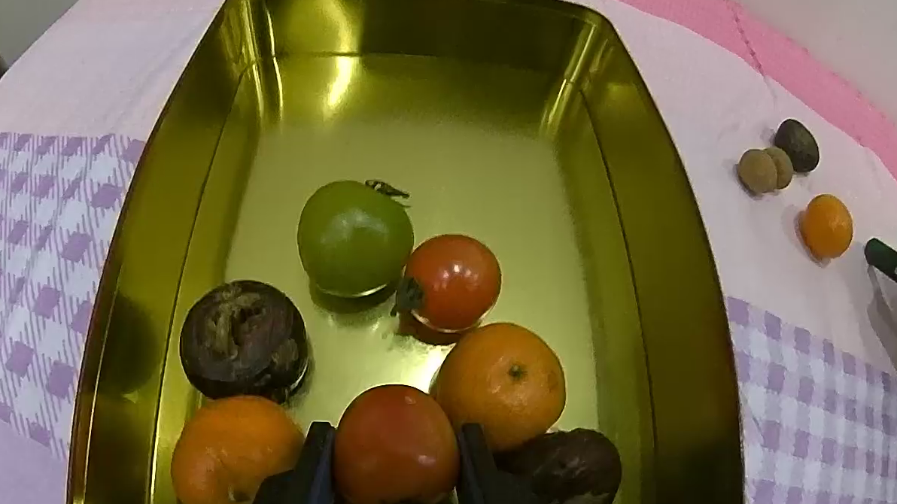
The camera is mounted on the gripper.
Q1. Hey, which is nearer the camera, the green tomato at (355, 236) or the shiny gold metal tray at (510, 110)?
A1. The green tomato.

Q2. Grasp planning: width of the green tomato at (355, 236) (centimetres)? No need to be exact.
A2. About 4cm.

